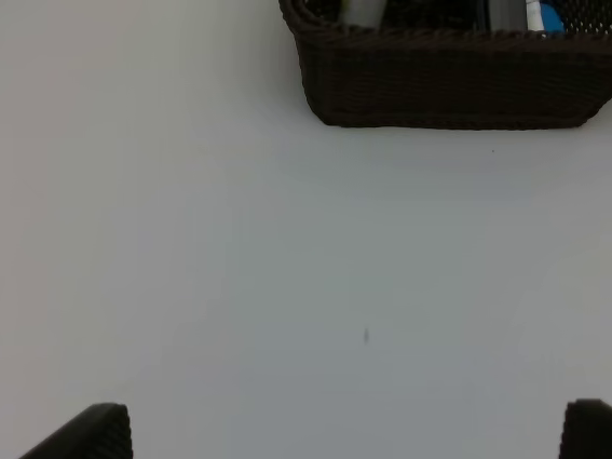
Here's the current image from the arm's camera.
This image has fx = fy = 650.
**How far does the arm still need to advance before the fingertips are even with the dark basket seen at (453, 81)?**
38.9 cm

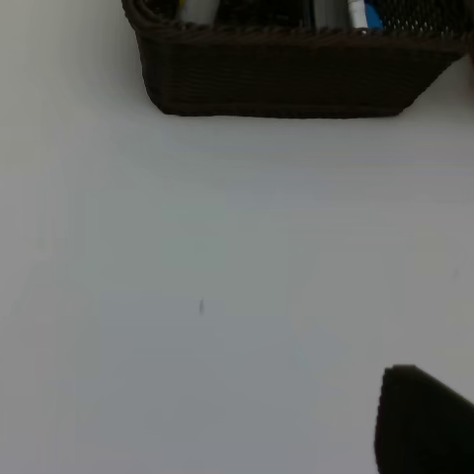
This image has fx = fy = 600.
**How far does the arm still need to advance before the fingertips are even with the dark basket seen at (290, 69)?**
38.6 cm

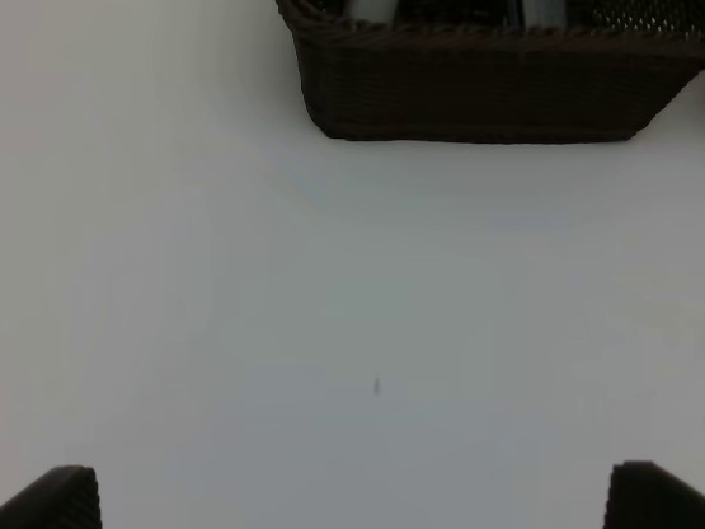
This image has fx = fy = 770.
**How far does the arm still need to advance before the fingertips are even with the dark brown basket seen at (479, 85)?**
38.8 cm

